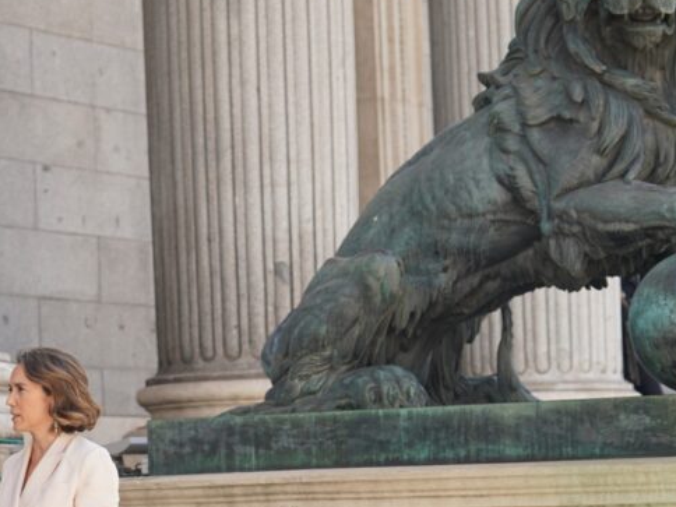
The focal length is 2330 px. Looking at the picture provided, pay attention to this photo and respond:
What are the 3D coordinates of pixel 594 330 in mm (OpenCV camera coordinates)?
(1841, 554, 16871)

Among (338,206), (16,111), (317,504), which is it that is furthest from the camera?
(16,111)

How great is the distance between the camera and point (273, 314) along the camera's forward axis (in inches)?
594

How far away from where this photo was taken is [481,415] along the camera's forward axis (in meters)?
9.77

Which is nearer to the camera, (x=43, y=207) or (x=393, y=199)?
(x=393, y=199)

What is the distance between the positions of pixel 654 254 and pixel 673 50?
0.98m

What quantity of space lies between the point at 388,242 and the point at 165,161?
531 centimetres

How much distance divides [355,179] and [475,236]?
5331 millimetres

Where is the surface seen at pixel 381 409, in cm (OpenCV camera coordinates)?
(19, 67, 1004)

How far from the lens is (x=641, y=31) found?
33.4 ft

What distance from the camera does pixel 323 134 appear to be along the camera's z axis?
1538 centimetres

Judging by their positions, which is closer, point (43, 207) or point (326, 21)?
point (326, 21)

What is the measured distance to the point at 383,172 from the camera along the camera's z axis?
76.6 feet

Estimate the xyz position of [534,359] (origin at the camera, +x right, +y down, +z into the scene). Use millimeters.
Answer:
(1394, 756, 16653)

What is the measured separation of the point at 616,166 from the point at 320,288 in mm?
1429

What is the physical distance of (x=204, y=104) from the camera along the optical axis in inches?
606

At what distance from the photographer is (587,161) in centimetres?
1022

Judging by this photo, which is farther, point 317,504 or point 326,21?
point 326,21

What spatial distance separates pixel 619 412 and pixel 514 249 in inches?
49.9

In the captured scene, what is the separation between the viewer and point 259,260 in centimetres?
1515

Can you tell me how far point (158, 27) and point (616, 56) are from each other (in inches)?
234

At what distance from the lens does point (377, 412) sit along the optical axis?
1000 cm

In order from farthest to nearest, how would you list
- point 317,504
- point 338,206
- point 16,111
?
1. point 16,111
2. point 338,206
3. point 317,504
